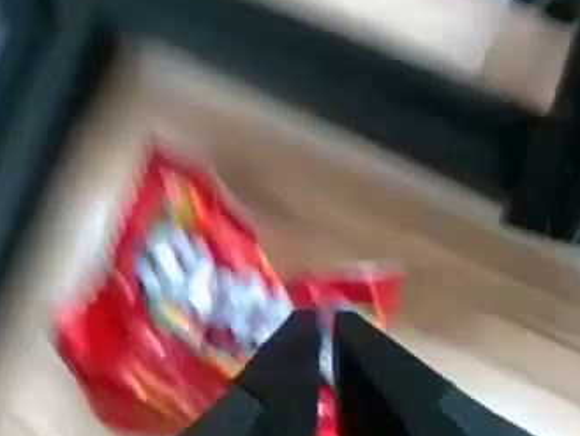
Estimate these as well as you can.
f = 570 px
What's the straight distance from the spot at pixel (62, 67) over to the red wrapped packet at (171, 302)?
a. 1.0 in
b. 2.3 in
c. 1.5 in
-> b
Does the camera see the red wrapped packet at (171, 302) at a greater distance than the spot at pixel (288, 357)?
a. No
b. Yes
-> b
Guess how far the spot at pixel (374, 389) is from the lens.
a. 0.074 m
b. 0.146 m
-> a
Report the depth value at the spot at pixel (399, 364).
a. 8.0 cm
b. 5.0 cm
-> a
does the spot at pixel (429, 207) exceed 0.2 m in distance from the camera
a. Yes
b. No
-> b
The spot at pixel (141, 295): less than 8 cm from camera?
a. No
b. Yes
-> a
